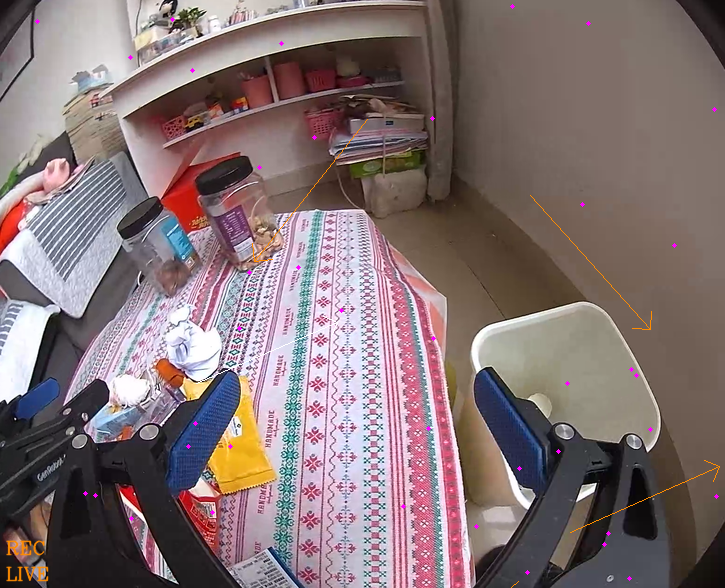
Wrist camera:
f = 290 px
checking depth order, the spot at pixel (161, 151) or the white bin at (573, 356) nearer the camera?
white bin at (573, 356)
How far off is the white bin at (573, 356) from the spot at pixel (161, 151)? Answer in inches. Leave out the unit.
53
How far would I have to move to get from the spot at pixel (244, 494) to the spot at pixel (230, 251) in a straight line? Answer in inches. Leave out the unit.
14
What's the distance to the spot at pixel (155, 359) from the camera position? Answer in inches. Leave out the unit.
13
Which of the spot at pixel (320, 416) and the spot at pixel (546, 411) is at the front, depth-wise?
spot at pixel (320, 416)
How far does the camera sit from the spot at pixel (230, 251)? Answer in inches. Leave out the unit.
17
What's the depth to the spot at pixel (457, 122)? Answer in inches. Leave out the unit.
34
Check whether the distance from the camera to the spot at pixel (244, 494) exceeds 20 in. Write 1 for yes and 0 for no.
0
